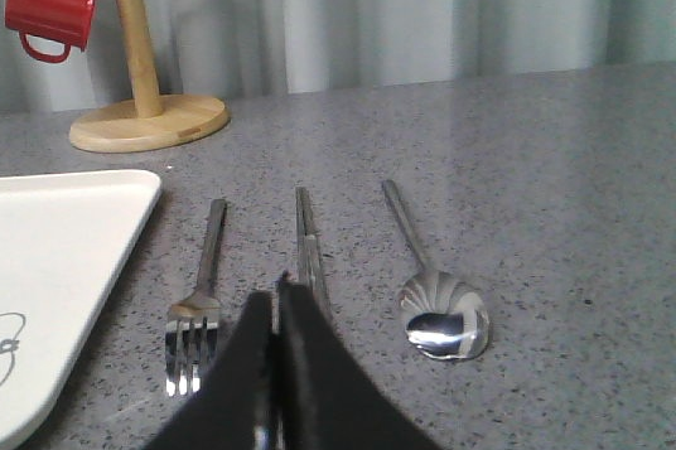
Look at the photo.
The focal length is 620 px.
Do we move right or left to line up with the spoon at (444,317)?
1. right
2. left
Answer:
1
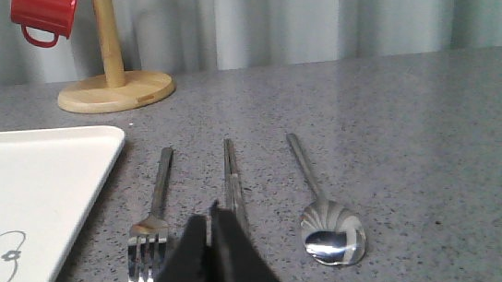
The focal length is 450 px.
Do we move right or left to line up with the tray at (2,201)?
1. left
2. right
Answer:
1
